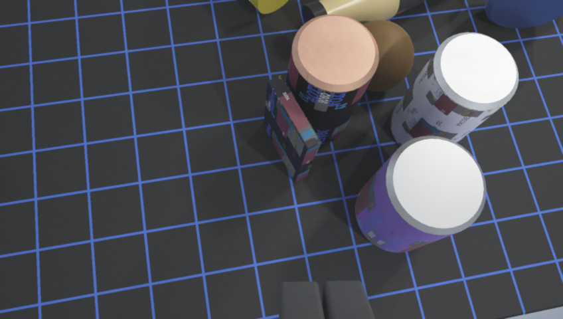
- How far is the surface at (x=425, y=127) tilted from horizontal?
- 90 deg
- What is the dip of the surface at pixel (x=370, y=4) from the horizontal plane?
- 56 deg
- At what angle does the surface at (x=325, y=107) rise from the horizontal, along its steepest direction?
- 90 deg
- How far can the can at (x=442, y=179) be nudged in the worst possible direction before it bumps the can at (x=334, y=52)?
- 51 mm
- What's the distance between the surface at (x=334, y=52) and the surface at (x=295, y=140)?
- 74 mm
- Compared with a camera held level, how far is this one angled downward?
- 72 deg
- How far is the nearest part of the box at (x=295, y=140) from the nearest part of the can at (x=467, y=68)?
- 95 mm
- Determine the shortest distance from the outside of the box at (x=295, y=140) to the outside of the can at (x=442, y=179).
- 51 mm
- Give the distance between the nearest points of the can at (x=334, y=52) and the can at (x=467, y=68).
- 42 mm
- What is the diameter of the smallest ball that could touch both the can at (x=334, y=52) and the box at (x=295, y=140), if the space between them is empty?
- 6 mm
